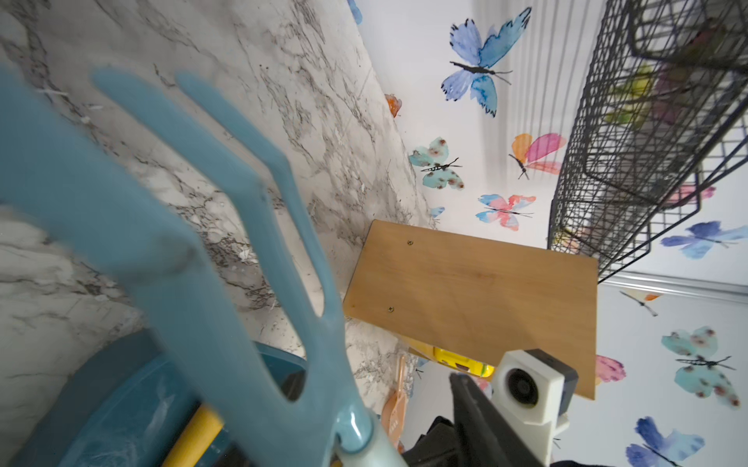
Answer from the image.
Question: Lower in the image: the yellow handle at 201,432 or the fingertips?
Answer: the yellow handle at 201,432

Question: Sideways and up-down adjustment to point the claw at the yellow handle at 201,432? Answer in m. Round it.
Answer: 0.12 m left / 0.10 m down

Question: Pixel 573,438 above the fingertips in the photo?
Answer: no

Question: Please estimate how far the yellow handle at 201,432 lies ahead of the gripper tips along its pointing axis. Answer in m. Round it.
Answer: 0.04 m

